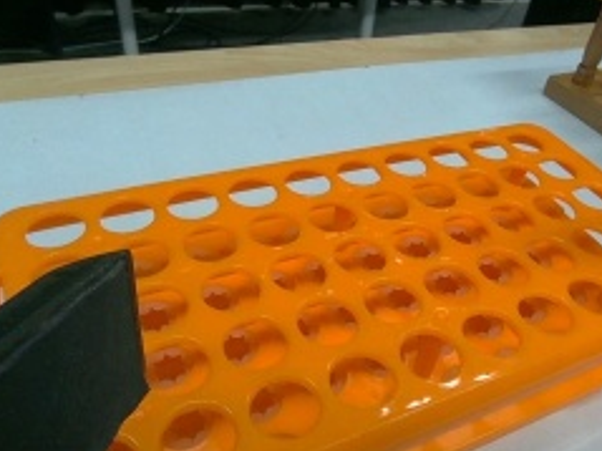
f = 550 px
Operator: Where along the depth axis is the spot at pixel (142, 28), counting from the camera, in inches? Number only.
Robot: 76.6
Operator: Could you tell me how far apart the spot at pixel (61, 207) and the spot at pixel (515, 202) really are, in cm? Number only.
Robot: 16.9
